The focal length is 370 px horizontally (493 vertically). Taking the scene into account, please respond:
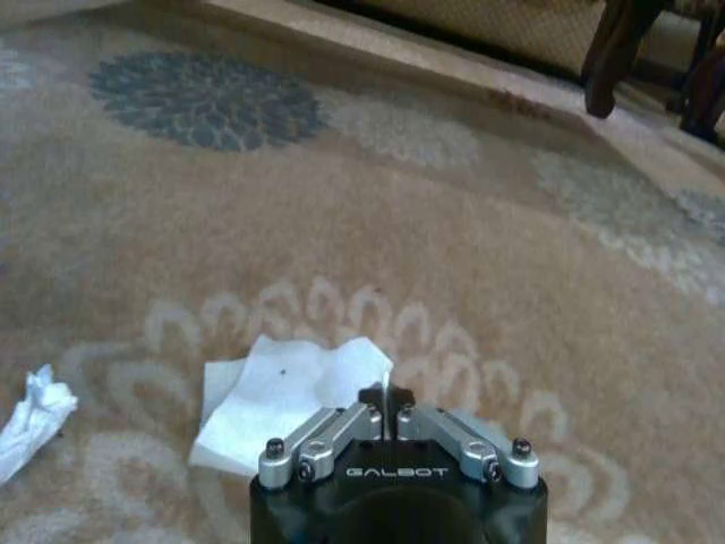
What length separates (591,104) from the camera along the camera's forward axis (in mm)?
1258

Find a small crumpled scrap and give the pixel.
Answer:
(34, 410)

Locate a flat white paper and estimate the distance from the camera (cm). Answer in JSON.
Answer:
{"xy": [272, 397], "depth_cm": 25.3}
